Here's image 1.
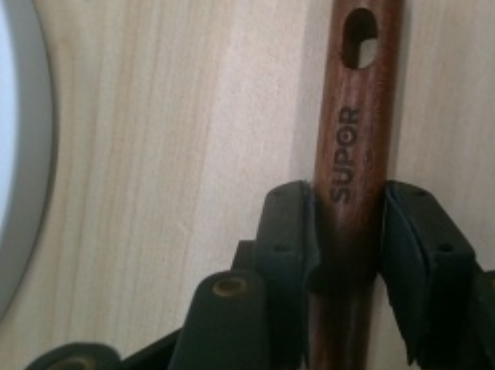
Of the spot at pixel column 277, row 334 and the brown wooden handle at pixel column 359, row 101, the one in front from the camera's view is the spot at pixel column 277, row 334.
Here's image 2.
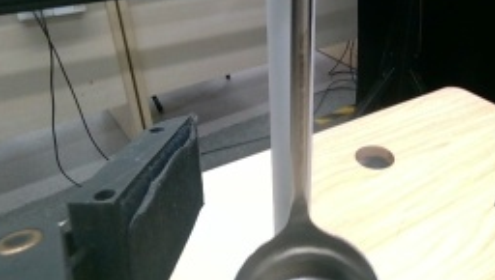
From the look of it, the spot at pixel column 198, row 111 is 2009 mm from the camera.
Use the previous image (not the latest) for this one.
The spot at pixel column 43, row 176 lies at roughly 132 mm from the camera.
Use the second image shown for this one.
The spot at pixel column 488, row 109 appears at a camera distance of 585 mm.
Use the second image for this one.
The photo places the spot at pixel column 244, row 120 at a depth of 1919 mm.
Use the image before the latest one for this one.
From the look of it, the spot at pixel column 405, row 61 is 112 mm from the camera.
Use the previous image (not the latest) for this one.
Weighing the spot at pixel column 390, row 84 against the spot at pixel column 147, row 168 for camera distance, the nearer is the spot at pixel column 390, row 84.
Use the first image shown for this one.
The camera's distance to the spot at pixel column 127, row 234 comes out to 127 mm.
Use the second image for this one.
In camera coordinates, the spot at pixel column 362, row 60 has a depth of 1671 mm.
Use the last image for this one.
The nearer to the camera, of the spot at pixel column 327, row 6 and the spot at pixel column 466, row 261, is the spot at pixel column 466, row 261.
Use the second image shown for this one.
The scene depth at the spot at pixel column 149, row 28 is 1494 mm.
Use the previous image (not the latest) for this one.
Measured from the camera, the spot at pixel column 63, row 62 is 133 mm away.
